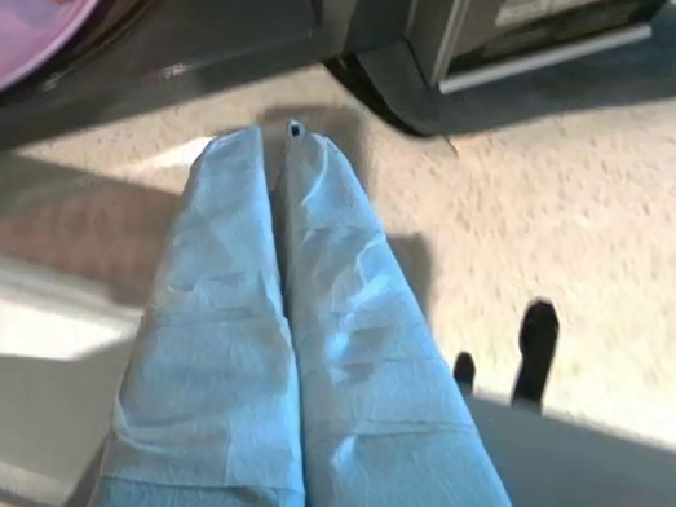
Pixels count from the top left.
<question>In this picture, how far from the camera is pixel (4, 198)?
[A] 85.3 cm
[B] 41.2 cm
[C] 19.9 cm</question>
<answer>[B]</answer>
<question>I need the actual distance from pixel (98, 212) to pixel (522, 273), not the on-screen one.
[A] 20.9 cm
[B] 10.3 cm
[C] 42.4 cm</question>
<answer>[A]</answer>
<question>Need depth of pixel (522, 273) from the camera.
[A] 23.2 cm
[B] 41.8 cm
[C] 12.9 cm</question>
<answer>[B]</answer>
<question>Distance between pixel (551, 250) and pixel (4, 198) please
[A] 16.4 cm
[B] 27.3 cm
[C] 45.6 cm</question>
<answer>[B]</answer>
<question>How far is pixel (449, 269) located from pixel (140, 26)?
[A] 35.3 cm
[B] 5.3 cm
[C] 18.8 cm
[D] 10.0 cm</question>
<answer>[C]</answer>
